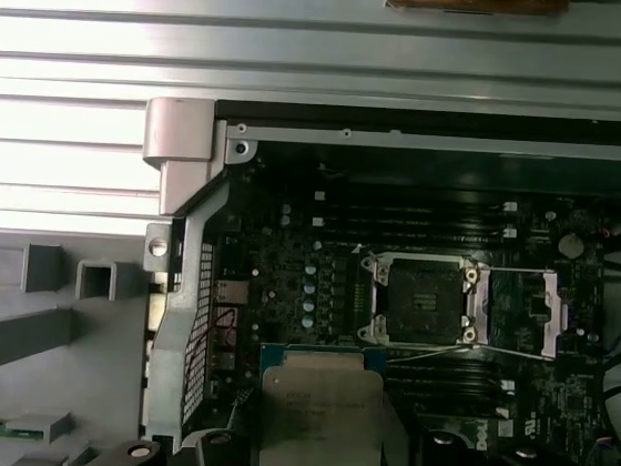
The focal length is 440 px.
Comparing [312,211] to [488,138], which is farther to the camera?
[312,211]

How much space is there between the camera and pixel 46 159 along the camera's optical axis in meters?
0.38

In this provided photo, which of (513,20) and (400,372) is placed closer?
(400,372)

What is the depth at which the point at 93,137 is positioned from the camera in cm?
37.9

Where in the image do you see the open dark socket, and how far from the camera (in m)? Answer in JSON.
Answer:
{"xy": [421, 296], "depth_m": 0.350}

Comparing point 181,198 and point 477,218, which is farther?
point 477,218

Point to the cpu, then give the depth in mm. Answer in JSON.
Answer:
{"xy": [319, 422], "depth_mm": 151}

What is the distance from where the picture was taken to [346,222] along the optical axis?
353mm

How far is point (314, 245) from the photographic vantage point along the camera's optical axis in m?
0.35

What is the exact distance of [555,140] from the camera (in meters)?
0.21

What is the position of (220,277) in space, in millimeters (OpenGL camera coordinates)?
(-68, -34, -330)

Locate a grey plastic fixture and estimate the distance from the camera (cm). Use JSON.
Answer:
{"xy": [9, 341], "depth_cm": 28.4}

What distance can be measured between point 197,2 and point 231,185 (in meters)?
0.25

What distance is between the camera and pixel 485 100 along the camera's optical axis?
384 mm

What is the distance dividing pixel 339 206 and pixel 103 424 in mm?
265

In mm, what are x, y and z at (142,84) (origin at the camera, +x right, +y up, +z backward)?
(-149, 131, -382)

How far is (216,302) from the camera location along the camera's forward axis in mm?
320

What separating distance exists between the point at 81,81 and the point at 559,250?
16.87 inches

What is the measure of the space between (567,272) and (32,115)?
1.551ft

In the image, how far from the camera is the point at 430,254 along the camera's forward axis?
353 millimetres
